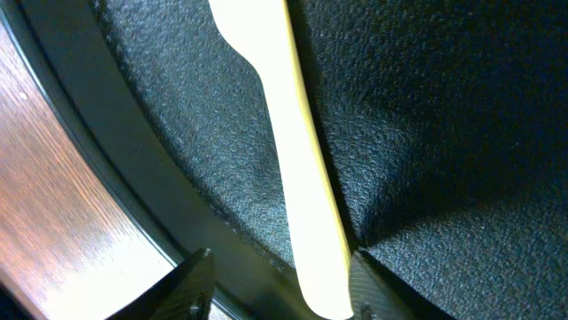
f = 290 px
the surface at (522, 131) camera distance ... 7.7cm
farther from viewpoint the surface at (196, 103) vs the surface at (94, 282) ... the surface at (94, 282)
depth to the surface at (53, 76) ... 9.3cm
